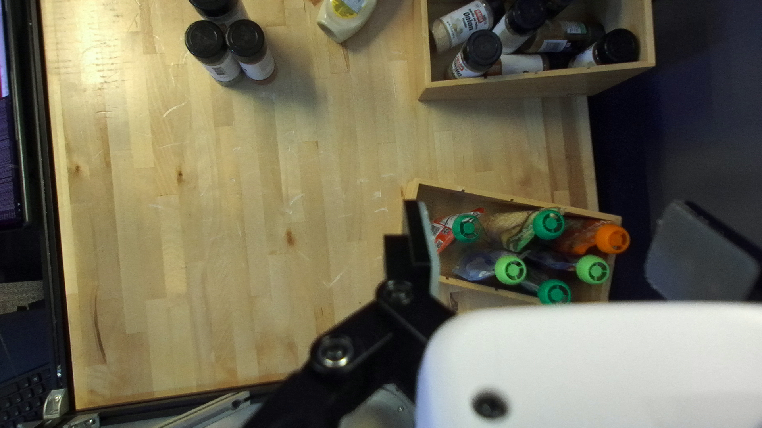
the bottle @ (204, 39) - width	3.7 centimeters
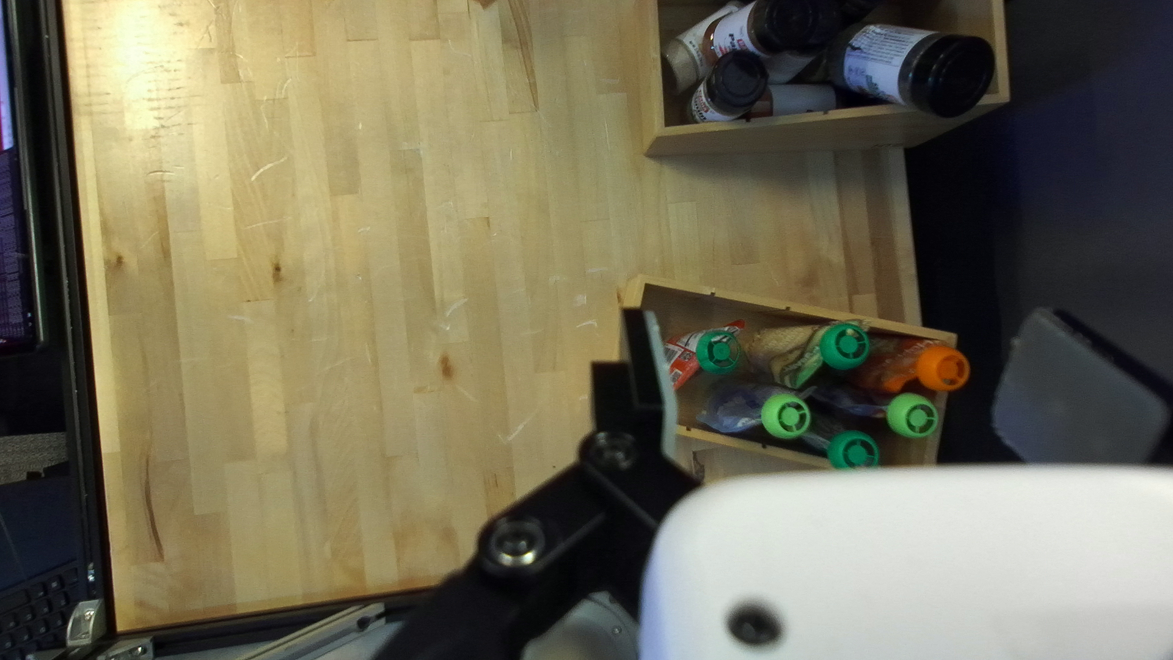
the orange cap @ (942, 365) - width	3.6 centimeters
